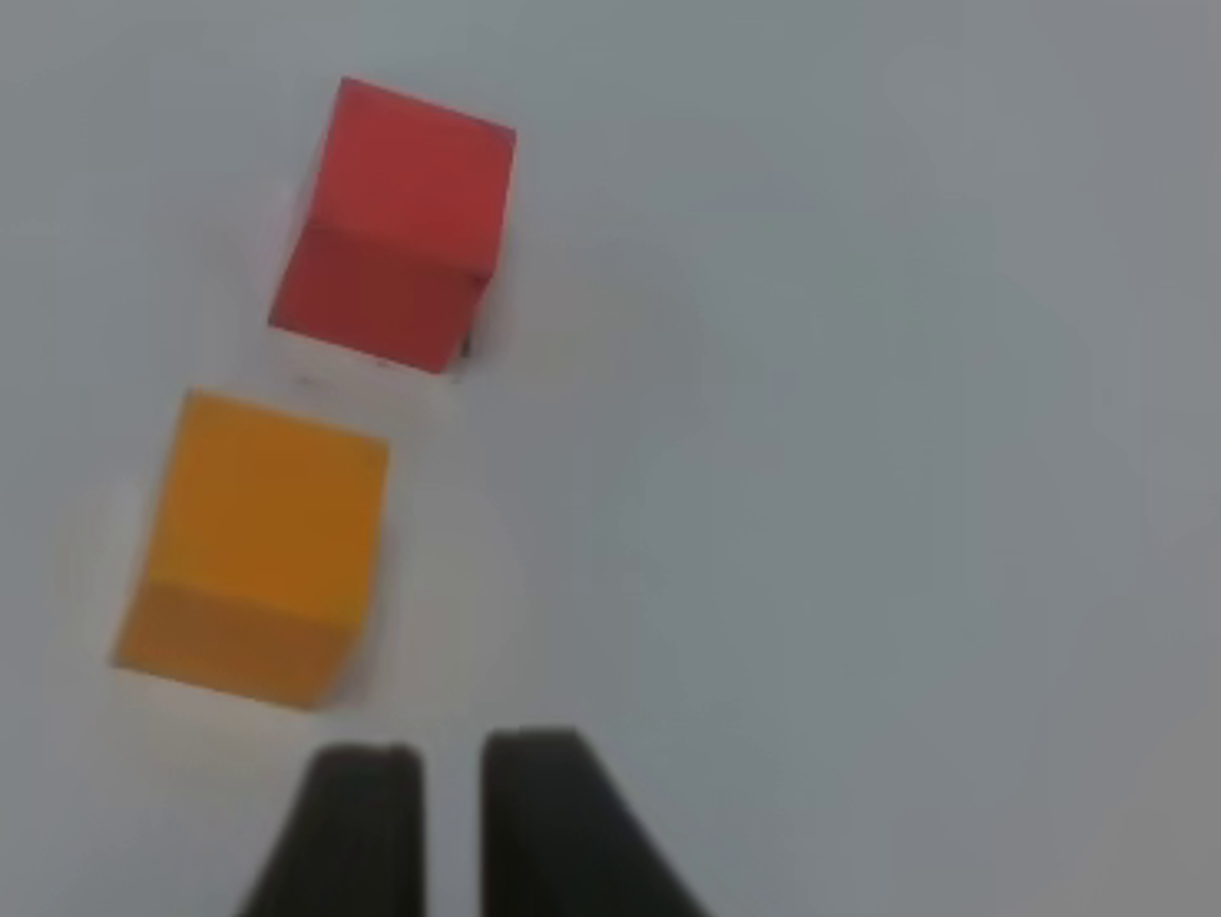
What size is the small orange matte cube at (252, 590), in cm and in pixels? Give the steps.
True size ~ 5.2 cm
Edge pixels: (225, 691), (300, 420)
Size in the image = sqrt((300 - 225)**2 + (691 - 420)**2) = 281 px
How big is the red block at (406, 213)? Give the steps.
True size ~ 5.4 cm
Edge pixels: (364, 353), (439, 106)
Size in the image = sqrt((439 - 364)**2 + (353 - 106)**2) = 258 px
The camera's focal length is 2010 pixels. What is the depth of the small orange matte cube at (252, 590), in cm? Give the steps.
Depth = focal length * true size / size in the image = 2010 * 5.2 / 281 = 37.2 cm
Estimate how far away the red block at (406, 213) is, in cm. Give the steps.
Depth = focal length * true size / size in the image = 2010 * 5.4 / 258 = 42.1 cm
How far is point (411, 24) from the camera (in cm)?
49.6
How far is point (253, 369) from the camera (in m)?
0.423
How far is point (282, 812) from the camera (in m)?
0.369
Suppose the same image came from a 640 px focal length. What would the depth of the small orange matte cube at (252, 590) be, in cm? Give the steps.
Depth = focal length * true size / size in the image = 640 * 5.2 / 281 = 11.8 cm
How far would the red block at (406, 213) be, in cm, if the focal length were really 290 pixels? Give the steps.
Depth = focal length * true size / size in the image = 290 * 5.4 / 258 = 6.1 cm
